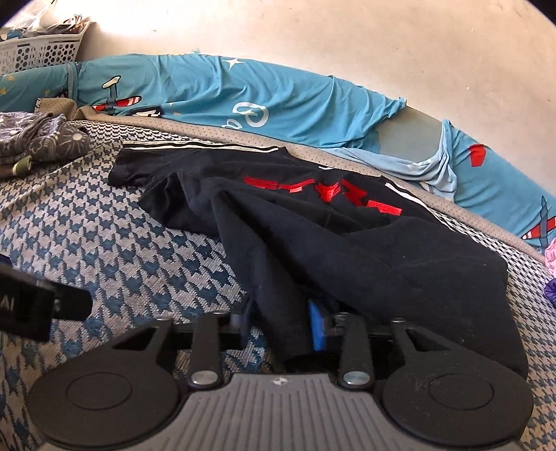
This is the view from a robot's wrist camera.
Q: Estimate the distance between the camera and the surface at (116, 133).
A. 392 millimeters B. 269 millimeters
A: A
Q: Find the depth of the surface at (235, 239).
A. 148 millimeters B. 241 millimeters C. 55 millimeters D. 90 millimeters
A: A
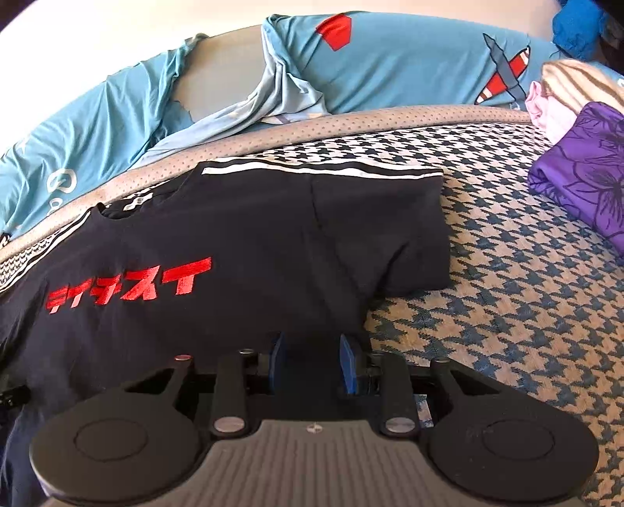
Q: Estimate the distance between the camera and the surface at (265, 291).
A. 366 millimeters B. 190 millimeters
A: B
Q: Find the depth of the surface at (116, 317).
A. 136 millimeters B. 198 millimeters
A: B
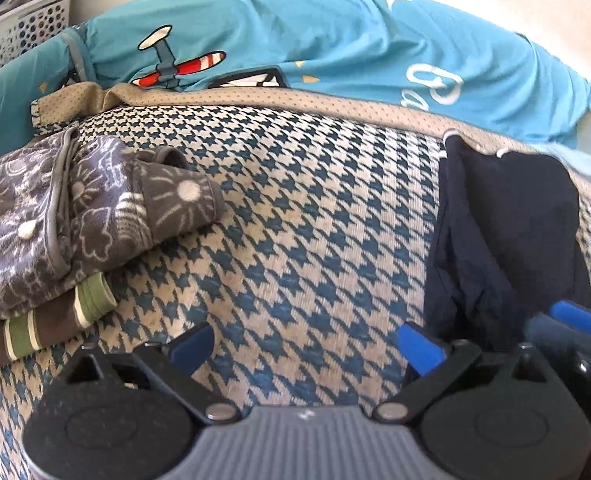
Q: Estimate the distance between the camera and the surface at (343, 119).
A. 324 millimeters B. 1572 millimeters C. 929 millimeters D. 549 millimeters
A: A
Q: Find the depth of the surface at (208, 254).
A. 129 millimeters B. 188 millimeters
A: B
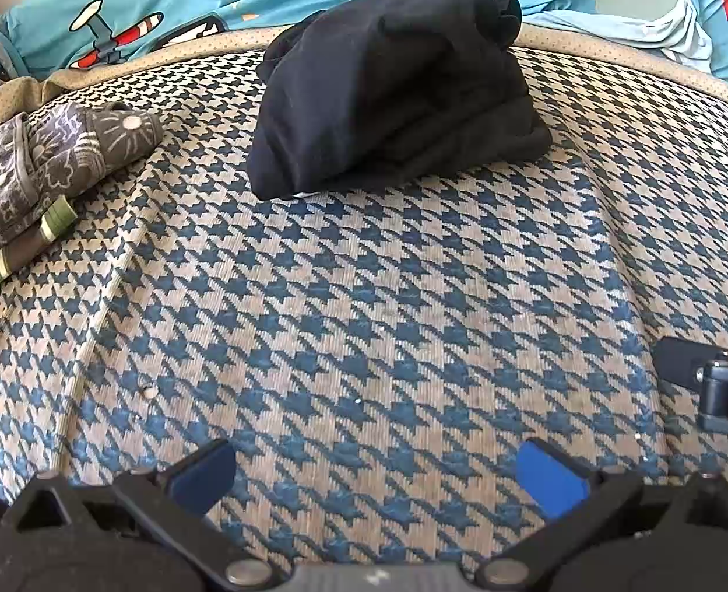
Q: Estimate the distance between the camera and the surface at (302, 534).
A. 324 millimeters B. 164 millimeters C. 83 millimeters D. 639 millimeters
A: B
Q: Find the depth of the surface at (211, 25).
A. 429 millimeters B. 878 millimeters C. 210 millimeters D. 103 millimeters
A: A
